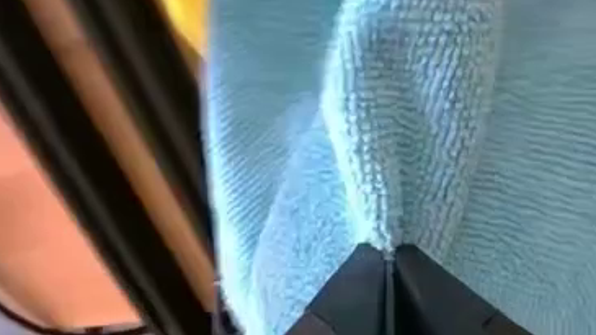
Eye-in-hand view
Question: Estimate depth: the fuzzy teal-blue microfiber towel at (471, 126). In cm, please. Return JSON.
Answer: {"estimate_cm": 10.7}

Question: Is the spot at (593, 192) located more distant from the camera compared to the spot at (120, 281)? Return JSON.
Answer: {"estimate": false}

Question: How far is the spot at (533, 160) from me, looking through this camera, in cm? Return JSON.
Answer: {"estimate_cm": 11.8}

